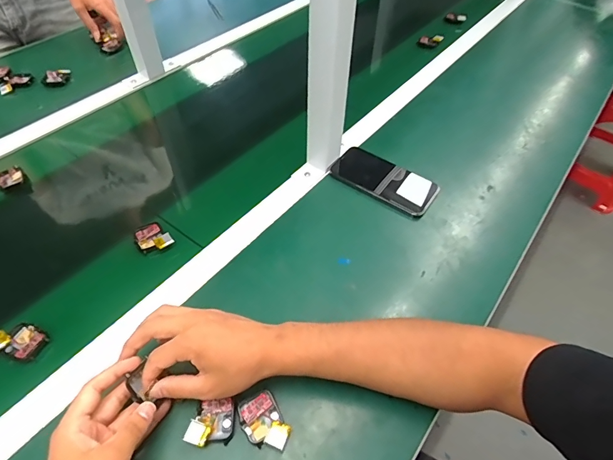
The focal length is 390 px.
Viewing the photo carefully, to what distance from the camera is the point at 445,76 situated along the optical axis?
0.75 metres

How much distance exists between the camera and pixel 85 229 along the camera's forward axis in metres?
1.26

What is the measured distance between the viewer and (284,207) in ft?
1.83

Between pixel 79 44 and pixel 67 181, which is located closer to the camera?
pixel 79 44

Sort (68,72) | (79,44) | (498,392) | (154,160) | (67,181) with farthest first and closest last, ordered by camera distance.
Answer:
(154,160) > (67,181) > (79,44) > (68,72) > (498,392)

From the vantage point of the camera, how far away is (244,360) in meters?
0.36

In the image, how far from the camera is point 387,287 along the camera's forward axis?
483 millimetres

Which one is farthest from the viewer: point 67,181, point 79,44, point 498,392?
point 67,181

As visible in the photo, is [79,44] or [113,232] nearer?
[79,44]

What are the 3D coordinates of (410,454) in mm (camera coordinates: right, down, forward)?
(98, 212, 366)

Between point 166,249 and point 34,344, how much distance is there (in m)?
0.17

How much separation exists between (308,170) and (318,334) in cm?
30.2

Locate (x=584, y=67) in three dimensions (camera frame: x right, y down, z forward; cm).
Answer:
(58.4, -34.1, 81.4)

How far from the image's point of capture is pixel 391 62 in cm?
105.1

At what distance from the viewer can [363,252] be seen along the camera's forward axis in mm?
511

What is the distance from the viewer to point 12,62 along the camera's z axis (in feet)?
2.75

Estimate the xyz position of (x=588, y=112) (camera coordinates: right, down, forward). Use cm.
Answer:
(51.0, -21.2, 70.1)

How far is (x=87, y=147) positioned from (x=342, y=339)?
103.6cm

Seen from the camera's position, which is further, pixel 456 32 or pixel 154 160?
pixel 154 160

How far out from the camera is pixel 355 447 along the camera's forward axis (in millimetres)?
375

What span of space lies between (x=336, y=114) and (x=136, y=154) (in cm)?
90.0

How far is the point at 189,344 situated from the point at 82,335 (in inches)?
7.18

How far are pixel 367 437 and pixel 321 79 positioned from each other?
415 millimetres
